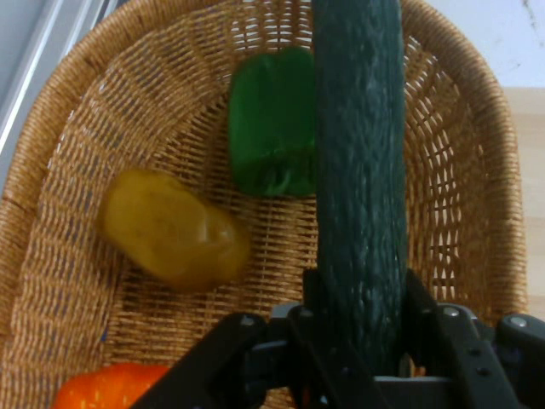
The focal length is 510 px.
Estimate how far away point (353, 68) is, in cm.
15.0
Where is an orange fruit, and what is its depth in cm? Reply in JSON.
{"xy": [106, 388], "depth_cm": 25.8}
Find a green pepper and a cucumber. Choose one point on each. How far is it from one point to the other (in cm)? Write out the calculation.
Green pepper: at (267, 124), depth: about 28.1 cm
Cucumber: at (360, 169), depth: about 14.8 cm
Difference in the image plane: about 4.4 cm
Depth difference = 28.1 - 14.8 = 13.3 cm
Total distance = sqrt(difference in the image plane^2 + depth difference^2) = sqrt(4.4^2 + 13.3^2) = 14.0 cm
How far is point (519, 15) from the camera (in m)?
0.369
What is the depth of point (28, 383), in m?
0.267
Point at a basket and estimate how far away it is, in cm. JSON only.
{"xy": [102, 112], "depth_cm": 32.0}
